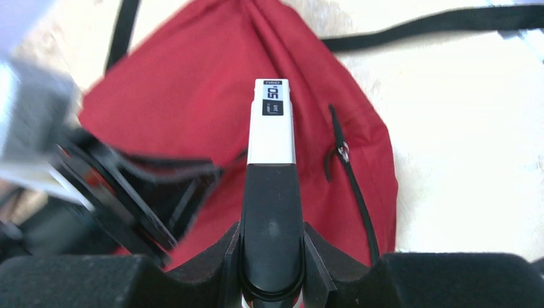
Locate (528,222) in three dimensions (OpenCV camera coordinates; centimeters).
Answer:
(25.2, 6.5, 27.5)

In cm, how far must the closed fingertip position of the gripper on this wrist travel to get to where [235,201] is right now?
15.3

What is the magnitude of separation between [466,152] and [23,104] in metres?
0.358

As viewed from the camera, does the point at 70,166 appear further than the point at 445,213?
No

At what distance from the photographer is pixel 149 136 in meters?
0.308

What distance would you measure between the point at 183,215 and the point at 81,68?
0.406 m

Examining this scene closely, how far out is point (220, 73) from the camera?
29.1cm

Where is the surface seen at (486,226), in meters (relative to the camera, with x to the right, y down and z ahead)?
(0.218, 0.072, 0.285)

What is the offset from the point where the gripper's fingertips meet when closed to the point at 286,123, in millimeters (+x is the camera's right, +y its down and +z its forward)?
(8, -56, 18)

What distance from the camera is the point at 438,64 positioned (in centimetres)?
30.5

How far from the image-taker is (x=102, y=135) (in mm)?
317

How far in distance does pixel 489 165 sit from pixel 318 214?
18.7cm

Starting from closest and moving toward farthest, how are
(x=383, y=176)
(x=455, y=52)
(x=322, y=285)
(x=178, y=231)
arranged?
(x=322, y=285), (x=178, y=231), (x=383, y=176), (x=455, y=52)

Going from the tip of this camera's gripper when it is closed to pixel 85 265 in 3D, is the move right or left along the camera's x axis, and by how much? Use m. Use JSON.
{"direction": "left", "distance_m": 0.021}

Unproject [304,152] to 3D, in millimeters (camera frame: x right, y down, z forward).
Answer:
(28, -5, 281)

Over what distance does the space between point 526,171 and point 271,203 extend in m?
0.296

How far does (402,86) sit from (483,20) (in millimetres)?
102

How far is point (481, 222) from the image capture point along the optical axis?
0.287m

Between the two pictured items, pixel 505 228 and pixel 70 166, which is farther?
pixel 505 228

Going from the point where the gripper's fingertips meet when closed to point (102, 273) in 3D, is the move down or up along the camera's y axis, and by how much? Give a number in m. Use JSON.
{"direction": "up", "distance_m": 0.023}

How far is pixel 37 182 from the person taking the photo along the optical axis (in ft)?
0.490

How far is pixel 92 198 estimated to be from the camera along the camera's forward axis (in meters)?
0.152

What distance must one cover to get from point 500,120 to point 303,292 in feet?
0.988

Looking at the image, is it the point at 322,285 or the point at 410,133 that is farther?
the point at 410,133

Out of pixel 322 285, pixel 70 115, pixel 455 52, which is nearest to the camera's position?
pixel 322 285

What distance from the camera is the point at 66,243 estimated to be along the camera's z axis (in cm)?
16.2

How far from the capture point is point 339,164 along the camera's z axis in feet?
0.904
